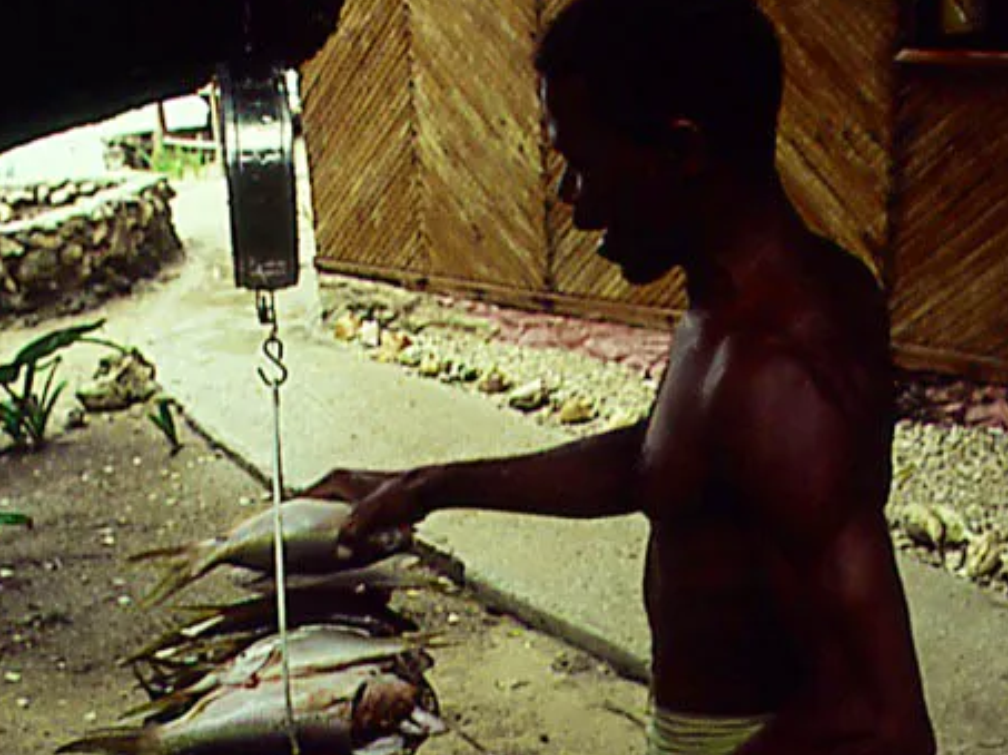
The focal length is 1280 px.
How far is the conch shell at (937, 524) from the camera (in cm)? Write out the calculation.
Opposite edges: (895, 525), (971, 533)
True span ≈ 30.3 cm
Span in pixels = √((971 - 895)² + (533 - 525)²) = 76 px
Depth = focal length × true span / span in pixels = 1280 × 30.3 / 76 = 510.3 cm
